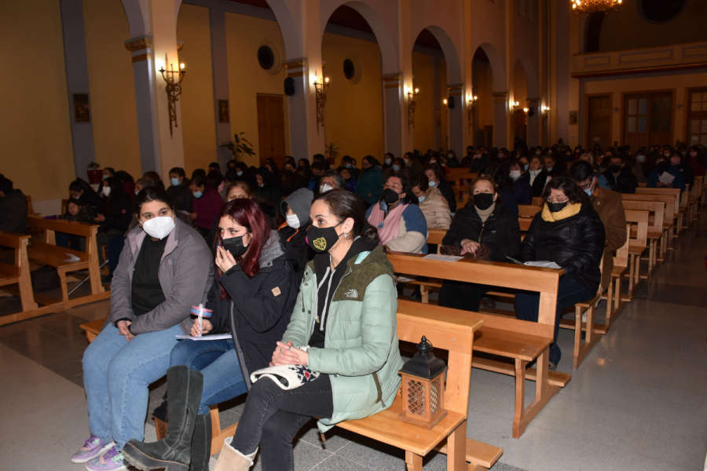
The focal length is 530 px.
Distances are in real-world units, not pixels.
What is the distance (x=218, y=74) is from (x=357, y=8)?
392 cm

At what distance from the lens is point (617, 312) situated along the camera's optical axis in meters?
5.00

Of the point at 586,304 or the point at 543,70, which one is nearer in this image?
the point at 586,304

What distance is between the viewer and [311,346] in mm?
2502

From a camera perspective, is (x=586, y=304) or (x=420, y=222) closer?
(x=586, y=304)

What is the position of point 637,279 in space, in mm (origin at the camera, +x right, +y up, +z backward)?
(3180, -488, -5949)

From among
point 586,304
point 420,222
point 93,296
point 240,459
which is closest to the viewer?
point 240,459

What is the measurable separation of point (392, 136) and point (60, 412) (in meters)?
11.5

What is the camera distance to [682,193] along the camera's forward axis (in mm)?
9875

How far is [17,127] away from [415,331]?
1085 centimetres

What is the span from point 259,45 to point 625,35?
16203mm

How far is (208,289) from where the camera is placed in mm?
3152

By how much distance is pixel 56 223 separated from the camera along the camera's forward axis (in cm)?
620

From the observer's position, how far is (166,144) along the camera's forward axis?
28.5ft

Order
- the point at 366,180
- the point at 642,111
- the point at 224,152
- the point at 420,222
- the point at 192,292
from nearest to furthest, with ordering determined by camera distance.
the point at 192,292 → the point at 420,222 → the point at 366,180 → the point at 224,152 → the point at 642,111

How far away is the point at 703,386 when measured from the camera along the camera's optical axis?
11.7 ft

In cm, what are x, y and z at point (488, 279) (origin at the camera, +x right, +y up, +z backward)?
(89, -29, -351)

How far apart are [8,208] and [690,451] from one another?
7.41m

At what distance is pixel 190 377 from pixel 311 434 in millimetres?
1022

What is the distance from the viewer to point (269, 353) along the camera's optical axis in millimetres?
2625

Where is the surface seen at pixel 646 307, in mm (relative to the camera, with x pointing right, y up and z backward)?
(2898, -712, -5262)

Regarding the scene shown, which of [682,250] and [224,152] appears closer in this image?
[682,250]

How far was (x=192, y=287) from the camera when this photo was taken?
306 cm
